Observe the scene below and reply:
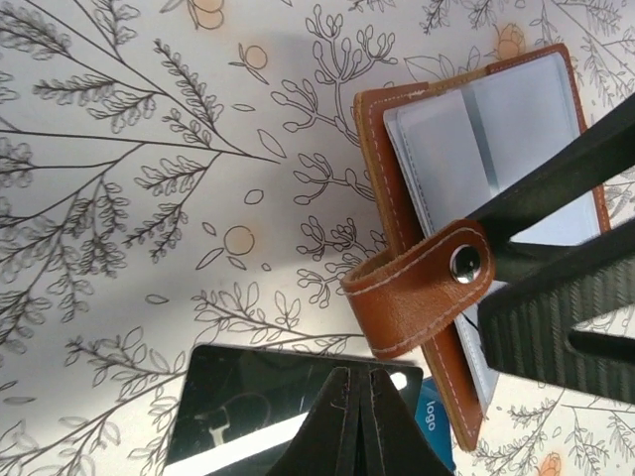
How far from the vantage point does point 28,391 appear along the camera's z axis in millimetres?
109

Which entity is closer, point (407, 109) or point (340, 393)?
point (340, 393)

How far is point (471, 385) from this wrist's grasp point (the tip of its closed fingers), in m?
0.047

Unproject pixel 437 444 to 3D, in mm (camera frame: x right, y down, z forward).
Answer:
(48, 83, 168)

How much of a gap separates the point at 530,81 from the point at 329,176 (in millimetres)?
100

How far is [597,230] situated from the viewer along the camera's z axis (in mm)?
196

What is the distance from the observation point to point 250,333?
0.133 m

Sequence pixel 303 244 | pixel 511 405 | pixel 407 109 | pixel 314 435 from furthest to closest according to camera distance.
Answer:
pixel 511 405 > pixel 303 244 > pixel 407 109 > pixel 314 435

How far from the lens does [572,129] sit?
7.25 inches

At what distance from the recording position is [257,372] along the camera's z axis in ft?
0.439

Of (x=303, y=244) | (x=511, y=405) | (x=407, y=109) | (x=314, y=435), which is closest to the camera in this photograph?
(x=314, y=435)

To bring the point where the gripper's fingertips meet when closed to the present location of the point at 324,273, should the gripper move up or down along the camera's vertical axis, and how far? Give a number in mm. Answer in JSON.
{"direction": "up", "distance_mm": 23}

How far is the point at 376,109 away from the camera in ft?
0.337

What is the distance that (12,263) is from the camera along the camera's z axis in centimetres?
10.7

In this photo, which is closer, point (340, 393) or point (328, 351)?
point (340, 393)

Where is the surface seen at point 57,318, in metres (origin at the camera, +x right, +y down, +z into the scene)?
(-0.064, 0.020, 0.111)

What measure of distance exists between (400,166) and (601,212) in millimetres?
151

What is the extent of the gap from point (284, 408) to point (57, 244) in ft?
0.262

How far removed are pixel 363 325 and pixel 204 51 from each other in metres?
0.088

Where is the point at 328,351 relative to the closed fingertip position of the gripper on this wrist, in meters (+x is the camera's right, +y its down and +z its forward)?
(-0.006, 0.004, 0.050)

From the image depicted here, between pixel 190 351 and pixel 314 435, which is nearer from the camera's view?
pixel 314 435

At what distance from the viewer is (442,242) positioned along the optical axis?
0.100 metres

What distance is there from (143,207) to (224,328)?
41 mm

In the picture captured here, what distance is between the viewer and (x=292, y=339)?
0.456ft

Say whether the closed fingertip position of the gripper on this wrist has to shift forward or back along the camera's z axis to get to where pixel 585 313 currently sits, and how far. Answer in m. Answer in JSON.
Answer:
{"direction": "back", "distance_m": 0.024}

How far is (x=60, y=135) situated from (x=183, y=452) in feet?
0.300

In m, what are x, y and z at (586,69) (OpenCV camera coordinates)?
(0.135, -0.084, 0.203)
